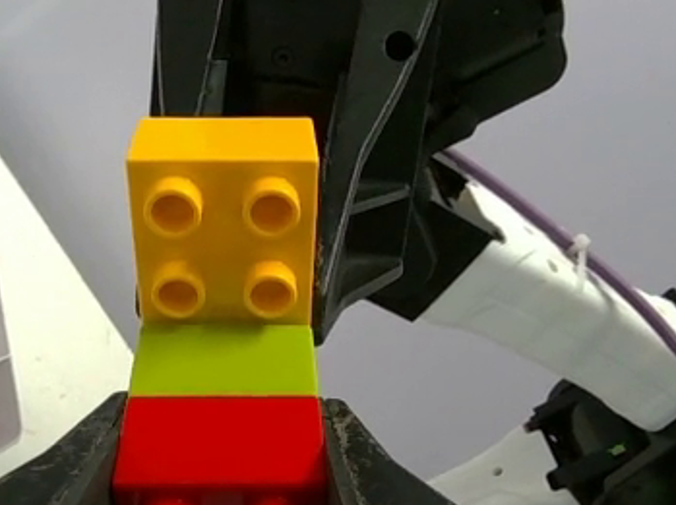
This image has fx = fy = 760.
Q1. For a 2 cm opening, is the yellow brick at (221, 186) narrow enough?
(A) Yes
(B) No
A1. (B) No

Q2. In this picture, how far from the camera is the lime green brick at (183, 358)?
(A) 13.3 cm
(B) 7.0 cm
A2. (A) 13.3 cm

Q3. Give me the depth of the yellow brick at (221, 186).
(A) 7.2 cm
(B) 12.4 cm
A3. (B) 12.4 cm

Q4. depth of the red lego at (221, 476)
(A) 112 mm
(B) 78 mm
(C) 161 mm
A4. (A) 112 mm

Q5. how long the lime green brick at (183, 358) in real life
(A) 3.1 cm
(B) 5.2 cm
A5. (A) 3.1 cm

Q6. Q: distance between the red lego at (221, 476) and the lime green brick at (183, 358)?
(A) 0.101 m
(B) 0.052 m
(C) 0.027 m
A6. (C) 0.027 m

